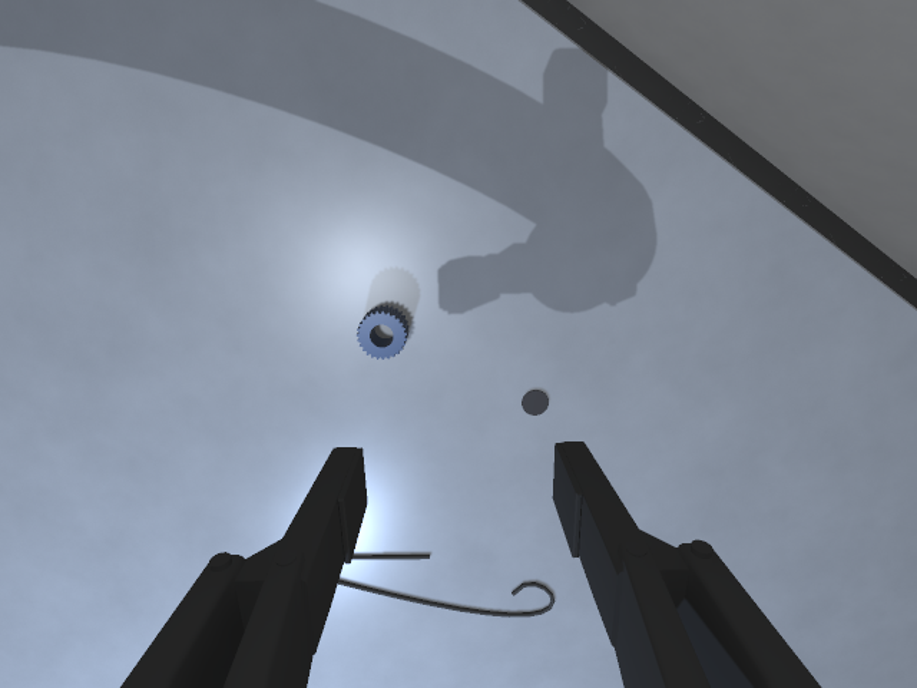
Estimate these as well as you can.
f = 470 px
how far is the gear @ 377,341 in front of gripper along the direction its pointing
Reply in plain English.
Still 7.2 inches.
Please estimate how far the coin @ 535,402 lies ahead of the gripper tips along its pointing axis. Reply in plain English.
Still 7.7 inches.
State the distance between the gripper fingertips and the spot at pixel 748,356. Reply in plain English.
12.0 inches away.
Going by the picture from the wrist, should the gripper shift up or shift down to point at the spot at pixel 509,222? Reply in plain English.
Up, toward the spot at pixel 509,222.
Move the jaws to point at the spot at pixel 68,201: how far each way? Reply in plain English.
You'd go 10.4 inches left and 3.6 inches up.
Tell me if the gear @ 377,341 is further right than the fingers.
No
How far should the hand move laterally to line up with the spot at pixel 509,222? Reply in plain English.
About 1.5 inches right.
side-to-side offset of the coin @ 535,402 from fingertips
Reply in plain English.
It's 2.5 inches right.
